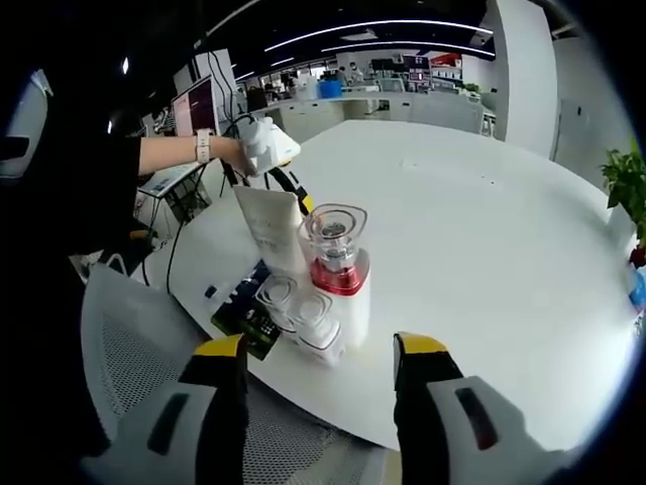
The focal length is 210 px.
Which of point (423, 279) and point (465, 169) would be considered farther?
point (465, 169)

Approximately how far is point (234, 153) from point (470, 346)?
417mm

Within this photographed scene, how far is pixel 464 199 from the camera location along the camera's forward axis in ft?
1.24

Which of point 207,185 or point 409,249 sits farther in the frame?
point 207,185

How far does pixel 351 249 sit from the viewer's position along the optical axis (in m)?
0.13

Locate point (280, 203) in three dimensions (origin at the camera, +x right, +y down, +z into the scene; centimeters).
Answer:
(-2.5, -2.3, 12.4)

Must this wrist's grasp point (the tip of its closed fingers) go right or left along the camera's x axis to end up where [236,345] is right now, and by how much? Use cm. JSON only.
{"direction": "left", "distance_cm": 5.5}

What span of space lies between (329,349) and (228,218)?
414mm

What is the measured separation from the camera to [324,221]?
13.1 cm

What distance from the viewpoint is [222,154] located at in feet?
0.94

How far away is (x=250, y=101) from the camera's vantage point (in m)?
2.85

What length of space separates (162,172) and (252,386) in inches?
28.36

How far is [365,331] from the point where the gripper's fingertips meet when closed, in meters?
0.11

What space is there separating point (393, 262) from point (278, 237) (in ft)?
0.68

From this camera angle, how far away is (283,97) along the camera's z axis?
3.31m

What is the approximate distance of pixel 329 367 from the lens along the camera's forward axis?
20.4cm

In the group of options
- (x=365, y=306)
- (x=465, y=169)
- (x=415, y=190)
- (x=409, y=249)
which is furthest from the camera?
(x=465, y=169)

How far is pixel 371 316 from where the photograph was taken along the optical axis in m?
0.24

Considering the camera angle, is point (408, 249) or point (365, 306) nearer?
point (365, 306)

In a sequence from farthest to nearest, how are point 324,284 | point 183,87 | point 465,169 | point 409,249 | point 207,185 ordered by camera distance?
point 183,87 > point 207,185 > point 465,169 > point 409,249 > point 324,284

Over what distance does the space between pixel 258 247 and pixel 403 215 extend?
0.29 m

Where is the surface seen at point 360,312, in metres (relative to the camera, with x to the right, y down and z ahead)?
(0.032, 0.058, 0.166)

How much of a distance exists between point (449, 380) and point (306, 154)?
74.0cm

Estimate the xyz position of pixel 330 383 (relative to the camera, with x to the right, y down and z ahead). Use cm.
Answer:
(0.9, 15.0, 19.0)

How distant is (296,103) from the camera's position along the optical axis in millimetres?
2497

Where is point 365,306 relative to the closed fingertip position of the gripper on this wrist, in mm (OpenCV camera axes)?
(26, 0, 45)

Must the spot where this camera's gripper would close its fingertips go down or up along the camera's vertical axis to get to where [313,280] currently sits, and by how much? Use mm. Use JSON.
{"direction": "up", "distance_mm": 28}
